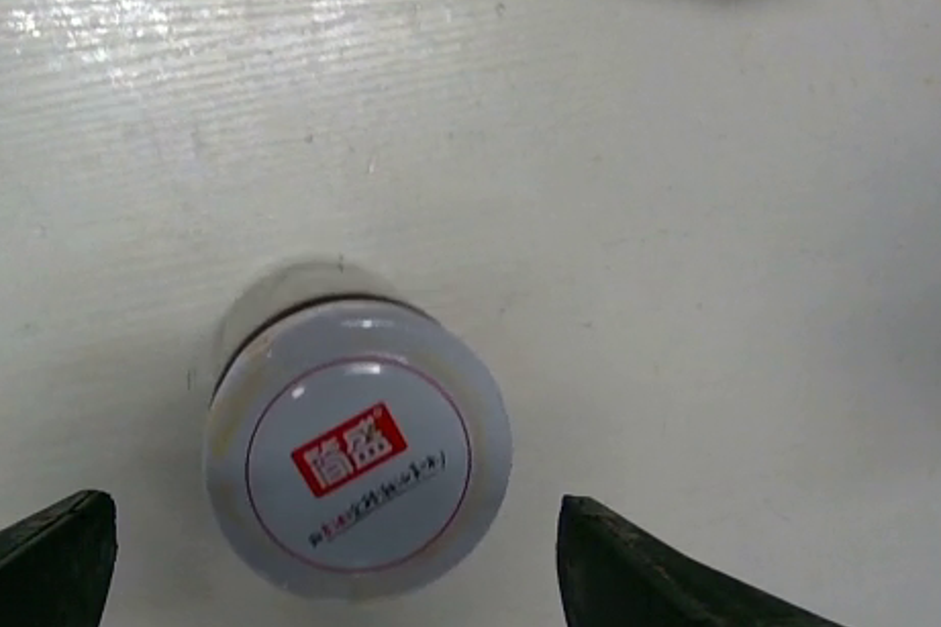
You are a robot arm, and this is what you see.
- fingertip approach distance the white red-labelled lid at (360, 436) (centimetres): 1.4
